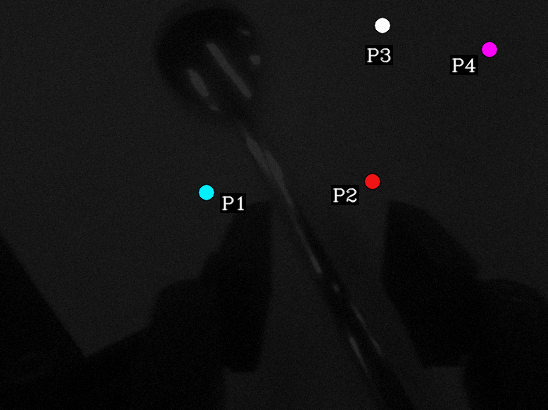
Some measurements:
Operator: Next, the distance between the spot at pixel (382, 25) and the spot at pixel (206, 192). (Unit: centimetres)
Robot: Around 9.1 cm.
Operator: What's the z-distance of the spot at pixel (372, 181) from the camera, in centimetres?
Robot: Around 13.1 cm.
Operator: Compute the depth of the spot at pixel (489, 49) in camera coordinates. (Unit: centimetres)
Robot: Around 13.1 cm.
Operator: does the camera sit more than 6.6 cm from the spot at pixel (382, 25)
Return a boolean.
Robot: True
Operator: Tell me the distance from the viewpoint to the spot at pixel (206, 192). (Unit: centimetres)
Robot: Around 13.8 cm.
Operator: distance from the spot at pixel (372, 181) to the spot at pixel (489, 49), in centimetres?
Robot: Around 6.5 cm.
